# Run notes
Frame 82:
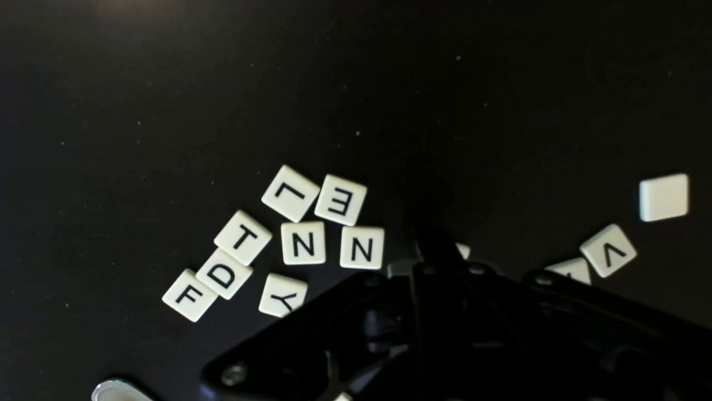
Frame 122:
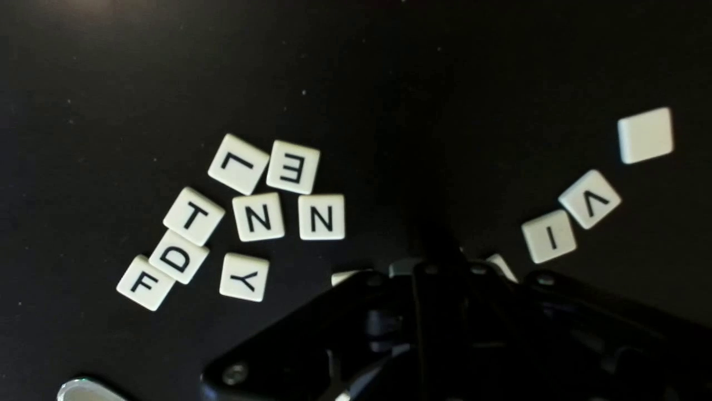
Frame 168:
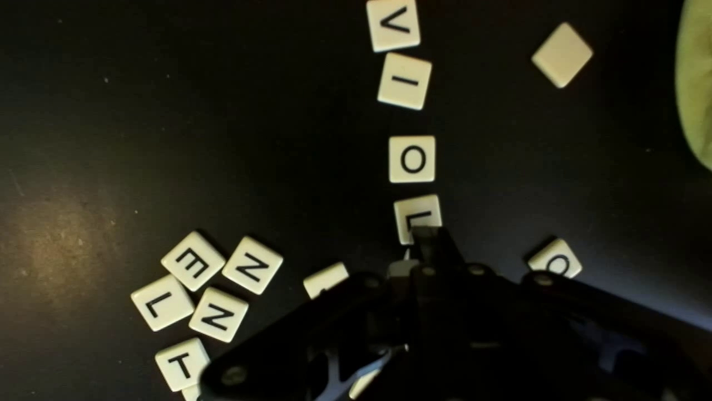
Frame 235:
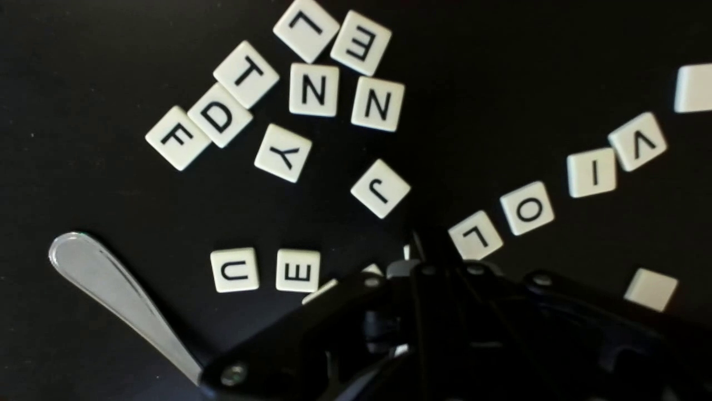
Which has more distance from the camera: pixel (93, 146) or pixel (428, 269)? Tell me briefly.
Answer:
Pixel (93, 146) lies farther out.
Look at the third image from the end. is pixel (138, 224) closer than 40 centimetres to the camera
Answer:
yes
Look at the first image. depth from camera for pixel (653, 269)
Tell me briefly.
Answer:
18.7 centimetres.
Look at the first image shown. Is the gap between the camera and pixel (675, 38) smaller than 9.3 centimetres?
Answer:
no
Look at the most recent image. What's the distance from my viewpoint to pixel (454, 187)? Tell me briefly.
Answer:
Its depth is about 17.3 centimetres.
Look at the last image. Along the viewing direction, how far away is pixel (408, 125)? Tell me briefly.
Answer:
About 16.6 centimetres from the camera.
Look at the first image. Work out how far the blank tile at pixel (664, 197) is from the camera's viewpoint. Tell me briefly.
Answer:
Maybe 17.7 centimetres.
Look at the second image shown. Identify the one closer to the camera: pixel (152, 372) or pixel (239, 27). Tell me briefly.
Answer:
Pixel (239, 27) is closer to the camera.
